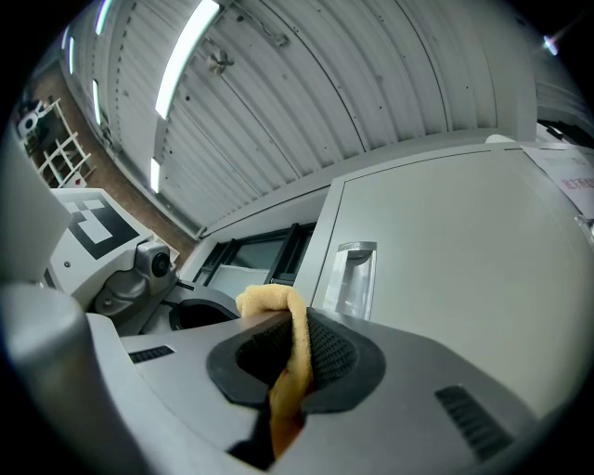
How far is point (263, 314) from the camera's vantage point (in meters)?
0.094

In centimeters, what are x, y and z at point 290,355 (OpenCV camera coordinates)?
(-0.7, 8.4, 8.3)

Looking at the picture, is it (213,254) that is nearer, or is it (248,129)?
(248,129)

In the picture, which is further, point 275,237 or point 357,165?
point 275,237

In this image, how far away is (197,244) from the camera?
3.937m

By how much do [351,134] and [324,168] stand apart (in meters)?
0.419

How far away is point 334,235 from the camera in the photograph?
0.178m

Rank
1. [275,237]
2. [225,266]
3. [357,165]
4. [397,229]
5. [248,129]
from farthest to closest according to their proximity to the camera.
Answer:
[225,266], [275,237], [248,129], [357,165], [397,229]

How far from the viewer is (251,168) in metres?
1.606

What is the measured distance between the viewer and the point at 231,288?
5.869 ft

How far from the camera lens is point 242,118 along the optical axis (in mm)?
1092

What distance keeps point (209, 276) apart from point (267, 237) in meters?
1.452

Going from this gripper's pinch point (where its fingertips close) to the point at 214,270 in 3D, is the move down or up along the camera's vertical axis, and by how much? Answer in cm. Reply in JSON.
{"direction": "down", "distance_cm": 57.0}

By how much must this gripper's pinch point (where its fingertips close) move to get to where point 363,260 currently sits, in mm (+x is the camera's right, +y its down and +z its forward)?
(71, -31, 26)

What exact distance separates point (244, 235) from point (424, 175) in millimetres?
2635

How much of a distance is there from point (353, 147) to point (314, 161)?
40.2 centimetres

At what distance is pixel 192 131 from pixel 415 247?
238.8cm

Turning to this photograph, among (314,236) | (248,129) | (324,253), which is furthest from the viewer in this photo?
(248,129)

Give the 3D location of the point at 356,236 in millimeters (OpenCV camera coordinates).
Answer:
(66, -3, 156)

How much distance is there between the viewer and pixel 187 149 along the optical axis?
62.78 inches

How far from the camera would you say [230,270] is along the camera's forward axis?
217.7 cm

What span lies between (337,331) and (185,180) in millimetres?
3387

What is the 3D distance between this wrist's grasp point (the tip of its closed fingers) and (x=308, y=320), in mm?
19

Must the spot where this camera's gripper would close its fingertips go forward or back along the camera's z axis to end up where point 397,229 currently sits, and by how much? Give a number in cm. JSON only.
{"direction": "forward", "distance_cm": 2.2}

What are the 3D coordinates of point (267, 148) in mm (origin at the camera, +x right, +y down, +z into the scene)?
(-334, -947, 1325)

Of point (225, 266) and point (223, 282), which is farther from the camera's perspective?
point (225, 266)

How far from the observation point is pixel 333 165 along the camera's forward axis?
1.256 metres
